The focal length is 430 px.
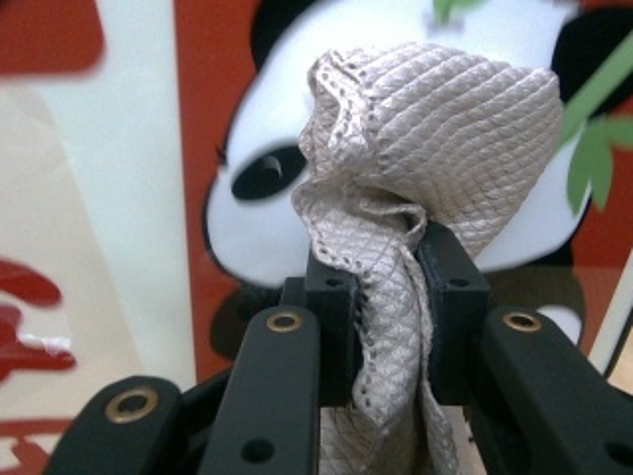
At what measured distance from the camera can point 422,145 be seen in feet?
0.274

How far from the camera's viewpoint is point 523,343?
0.064 metres

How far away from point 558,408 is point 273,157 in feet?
0.234

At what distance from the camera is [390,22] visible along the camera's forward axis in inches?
3.42

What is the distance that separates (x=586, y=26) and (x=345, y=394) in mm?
109

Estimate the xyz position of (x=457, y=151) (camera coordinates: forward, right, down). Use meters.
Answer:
(0.086, 0.029, -0.018)

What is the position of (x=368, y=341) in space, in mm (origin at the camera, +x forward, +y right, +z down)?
(82, 10, 20)

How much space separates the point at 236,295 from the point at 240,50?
68 millimetres

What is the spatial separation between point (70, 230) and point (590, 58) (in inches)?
5.81

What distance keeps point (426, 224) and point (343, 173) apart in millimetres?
23

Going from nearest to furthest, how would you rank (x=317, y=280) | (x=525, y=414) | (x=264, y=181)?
(x=525, y=414) < (x=317, y=280) < (x=264, y=181)

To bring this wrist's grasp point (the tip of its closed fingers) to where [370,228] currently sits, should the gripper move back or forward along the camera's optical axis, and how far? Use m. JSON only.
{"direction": "back", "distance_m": 0.022}

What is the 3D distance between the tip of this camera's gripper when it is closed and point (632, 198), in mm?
88

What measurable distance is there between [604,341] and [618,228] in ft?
0.162

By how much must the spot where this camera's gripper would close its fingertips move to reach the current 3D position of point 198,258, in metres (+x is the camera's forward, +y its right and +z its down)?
(0.014, -0.048, 0.000)

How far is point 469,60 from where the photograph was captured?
80mm

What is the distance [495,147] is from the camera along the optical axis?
0.088 metres

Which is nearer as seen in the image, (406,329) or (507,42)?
(406,329)

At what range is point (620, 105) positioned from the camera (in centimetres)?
11.6

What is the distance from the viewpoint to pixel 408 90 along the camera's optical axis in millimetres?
80

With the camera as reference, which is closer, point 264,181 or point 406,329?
point 406,329

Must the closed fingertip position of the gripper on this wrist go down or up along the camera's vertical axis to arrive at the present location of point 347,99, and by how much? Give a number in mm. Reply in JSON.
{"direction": "up", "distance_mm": 32}

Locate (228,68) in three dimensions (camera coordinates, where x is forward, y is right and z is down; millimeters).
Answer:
(105, -21, -41)

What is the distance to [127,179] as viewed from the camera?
115 mm

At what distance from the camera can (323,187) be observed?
0.087 meters

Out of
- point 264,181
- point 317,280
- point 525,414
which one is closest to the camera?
point 525,414
